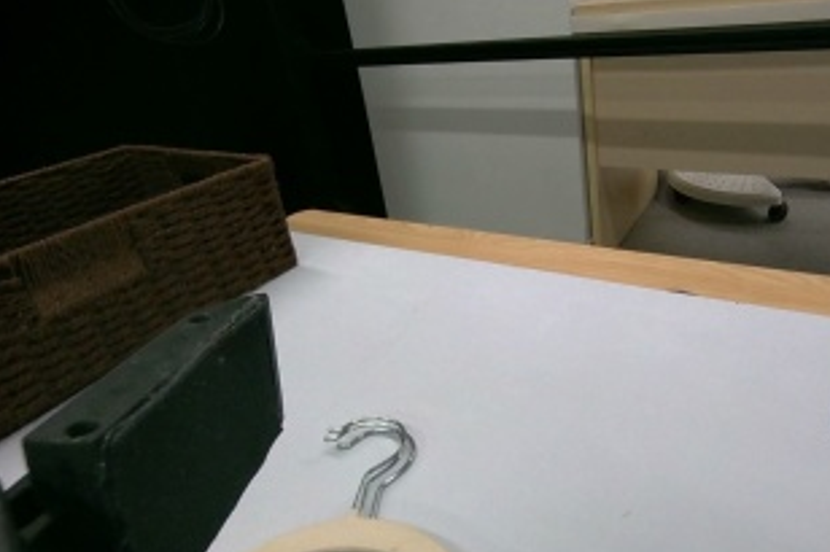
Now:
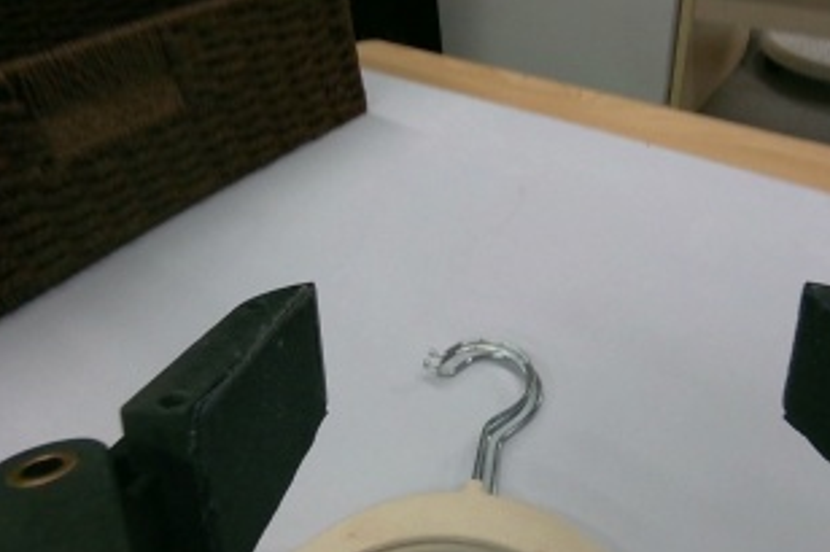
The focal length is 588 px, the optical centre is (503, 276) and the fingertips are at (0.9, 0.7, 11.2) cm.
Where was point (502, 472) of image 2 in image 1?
[381, 508]
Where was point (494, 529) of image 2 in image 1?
[362, 538]
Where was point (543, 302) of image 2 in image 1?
[422, 389]
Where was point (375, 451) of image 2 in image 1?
[284, 505]
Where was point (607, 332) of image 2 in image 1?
[470, 404]
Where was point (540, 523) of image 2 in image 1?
[398, 531]
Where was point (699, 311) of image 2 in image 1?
[540, 381]
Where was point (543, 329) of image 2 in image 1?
[422, 408]
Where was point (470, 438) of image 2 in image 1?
[357, 487]
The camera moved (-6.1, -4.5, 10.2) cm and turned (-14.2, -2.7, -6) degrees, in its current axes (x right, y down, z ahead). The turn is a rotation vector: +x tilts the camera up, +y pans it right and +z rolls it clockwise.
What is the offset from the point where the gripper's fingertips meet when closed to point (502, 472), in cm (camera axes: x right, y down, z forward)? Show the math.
In image 1: (381, 508)
Lens distortion: small
Without the rotation = (381, 508) rotated by (14.2, 2.7, 6) degrees = (401, 339)
Disparity in y = 339 - 472 = -133 px
Pixels from centre = 339 - 276 = 63 px
Depth = (focal length * move down - pixels from centre * move ahead) / disparity = (588 * (-4.5) - 63 * 10.2) / (-133) = (-2646 - 642.6) / (-133) = -3288.6 / (-133) = 24.7 cm
Right of the camera = (x - centre x) * depth / focal length = (502 - 503) * 24.7 / 588 = 0.0 cm
Down from the camera = (y - centre y) * depth / focal length = (472 - 276) * 24.7 / 588 = 8.2 cm
Offset = (right, down, depth) - fingertips = (0.0, 8.2, 24.7) - (0.9, 0.7, 11.2) = (-0.9, 7.5, 13.5) cm
If I closed now, would that point be between the fingertips? no
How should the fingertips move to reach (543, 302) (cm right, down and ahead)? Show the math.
In image 1: (422, 389)
Lens distortion: small
Without the rotation = (422, 389) rotated by (14.2, 2.7, 6) degrees = (448, 234)
Disparity in x = 448 - 543 = -95 px
Pixels from centre = 448 - 503 = -55 px
Depth = (focal length * move right - pixels from centre * move ahead) / disparity = (588 * (-6.1) - (-55) * 10.2) / (-95) = (-3586.8 - (-561)) / (-95) = -3025.8 / (-95) = 31.9 cm
Right of the camera = (x - centre x) * depth / focal length = (543 - 503) * 31.9 / 588 = 2.2 cm
Down from the camera = (y - centre y) * depth / focal length = (302 - 276) * 31.9 / 588 = 1.4 cm
Offset = (right, down, depth) - fingertips = (2.2, 1.4, 31.9) - (0.9, 0.7, 11.2) = (1.3, 0.7, 20.7) cm
If I closed now, would that point be between the fingertips? no
